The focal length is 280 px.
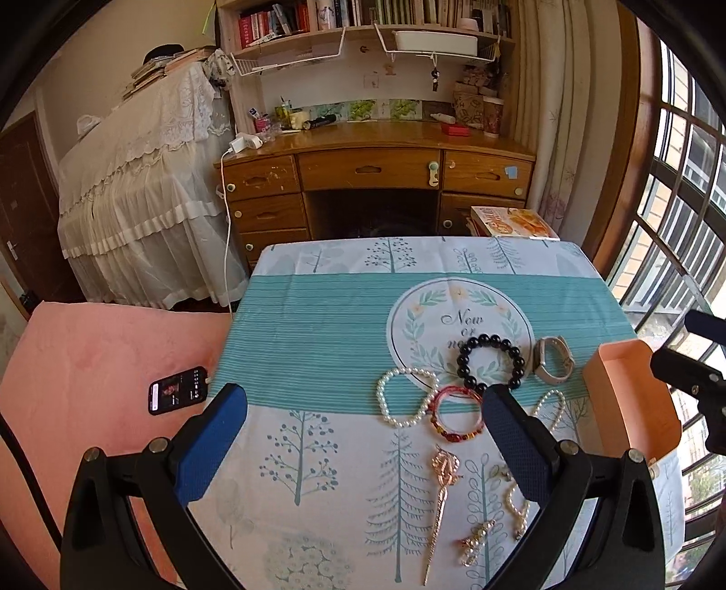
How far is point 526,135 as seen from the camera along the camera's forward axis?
0.748 metres

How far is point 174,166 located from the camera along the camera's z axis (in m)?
0.824

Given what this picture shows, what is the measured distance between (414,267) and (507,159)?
673 mm

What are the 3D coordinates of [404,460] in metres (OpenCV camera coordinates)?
(0.043, 0.152, 0.247)

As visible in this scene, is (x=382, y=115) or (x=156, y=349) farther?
(x=382, y=115)

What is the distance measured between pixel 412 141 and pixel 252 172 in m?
0.580

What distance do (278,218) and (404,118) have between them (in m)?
0.797

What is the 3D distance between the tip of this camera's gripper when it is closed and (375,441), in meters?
0.168

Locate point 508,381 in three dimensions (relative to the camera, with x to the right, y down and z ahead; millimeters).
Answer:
(172, 86, 286)

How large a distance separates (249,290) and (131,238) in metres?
1.120

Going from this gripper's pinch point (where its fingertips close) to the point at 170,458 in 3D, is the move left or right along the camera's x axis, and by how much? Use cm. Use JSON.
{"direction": "left", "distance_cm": 5.5}

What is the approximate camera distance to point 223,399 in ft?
0.301

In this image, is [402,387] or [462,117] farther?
[462,117]

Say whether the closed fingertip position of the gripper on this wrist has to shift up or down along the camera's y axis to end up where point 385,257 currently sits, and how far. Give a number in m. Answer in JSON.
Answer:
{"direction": "up", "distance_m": 0.120}

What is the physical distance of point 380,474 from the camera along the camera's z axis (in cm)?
23.9

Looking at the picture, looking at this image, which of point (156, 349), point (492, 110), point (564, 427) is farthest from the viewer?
point (492, 110)

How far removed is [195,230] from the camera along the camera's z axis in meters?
0.978

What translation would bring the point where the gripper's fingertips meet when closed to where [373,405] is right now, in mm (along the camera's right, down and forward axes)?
(13, 71, 162)

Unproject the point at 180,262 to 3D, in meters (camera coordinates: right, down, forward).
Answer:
(-0.848, -0.215, 1.103)

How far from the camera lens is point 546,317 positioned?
1.147 feet

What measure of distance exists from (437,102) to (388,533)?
150.5 cm

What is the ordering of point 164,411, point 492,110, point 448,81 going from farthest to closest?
point 448,81
point 492,110
point 164,411

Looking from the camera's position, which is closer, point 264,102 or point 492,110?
point 492,110

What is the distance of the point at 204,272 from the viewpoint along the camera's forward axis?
1119 millimetres

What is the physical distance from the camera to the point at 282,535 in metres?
0.196

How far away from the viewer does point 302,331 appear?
370mm

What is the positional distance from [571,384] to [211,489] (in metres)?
0.447
